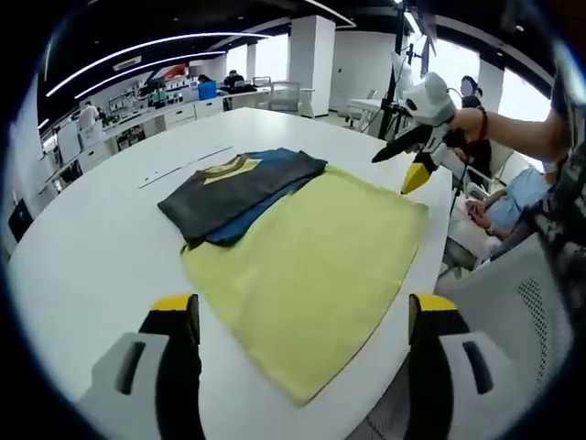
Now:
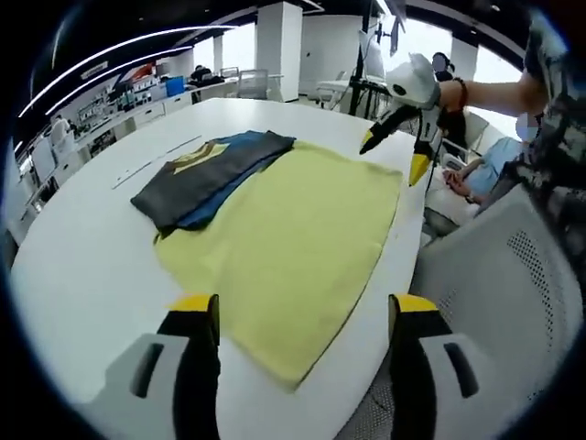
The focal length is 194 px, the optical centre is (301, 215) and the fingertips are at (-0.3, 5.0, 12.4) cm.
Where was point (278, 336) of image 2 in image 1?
[295, 358]
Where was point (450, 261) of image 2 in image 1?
[463, 301]
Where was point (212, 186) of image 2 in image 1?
[243, 204]
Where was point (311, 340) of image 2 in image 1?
[326, 364]
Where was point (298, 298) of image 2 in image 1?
[318, 325]
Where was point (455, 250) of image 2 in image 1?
[470, 291]
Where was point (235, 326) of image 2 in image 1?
[254, 345]
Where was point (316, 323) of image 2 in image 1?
[333, 349]
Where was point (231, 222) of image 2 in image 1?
[259, 243]
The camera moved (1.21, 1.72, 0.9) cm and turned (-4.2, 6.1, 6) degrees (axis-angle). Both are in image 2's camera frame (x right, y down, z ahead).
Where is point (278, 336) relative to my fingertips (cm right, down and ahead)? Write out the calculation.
Match in image 1: (295, 358)
Lens distortion: too large to triangulate
Depth ≈ 14.2 cm
Right of the camera ≈ -2.0 cm
Down from the camera ≈ 10.4 cm
Offset = (right, down, depth) - fingertips = (-2.0, 10.4, 14.2) - (-0.3, 5.0, 12.4) = (-1.7, 5.4, 1.8) cm
Between the fingers? no
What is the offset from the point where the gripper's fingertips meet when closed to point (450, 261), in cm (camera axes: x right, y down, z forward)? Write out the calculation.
Match in image 1: (463, 301)
Lens distortion: too large to triangulate
Depth ≈ 16.2 cm
Right of the camera ≈ 16.2 cm
Down from the camera ≈ 5.0 cm
Offset = (right, down, depth) - fingertips = (16.2, 5.0, 16.2) - (-0.3, 5.0, 12.4) = (16.5, 0.0, 3.8) cm
Between the fingers? no
